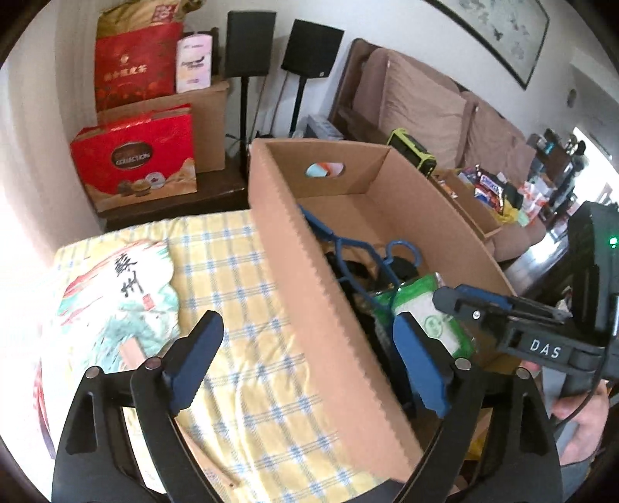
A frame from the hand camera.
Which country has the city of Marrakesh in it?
Marrakesh is in Morocco.
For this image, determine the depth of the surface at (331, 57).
67.7 cm
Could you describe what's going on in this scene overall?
A black gripper with blue pads is held over a table covered with a yellow checked cloth, where a large open cardboard box holds several items, including something with blue handles. A plastic packet with Chinese writing lies on the cloth to the left. Behind the table are red gift packages, two black speakers on stands and a brown sofa with cushions.
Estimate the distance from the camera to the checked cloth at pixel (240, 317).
25.3 cm
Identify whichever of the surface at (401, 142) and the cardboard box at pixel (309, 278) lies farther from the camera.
the surface at (401, 142)
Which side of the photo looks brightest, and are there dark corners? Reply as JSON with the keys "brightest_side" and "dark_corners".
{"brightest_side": "left", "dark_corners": true}
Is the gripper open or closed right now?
It's open.
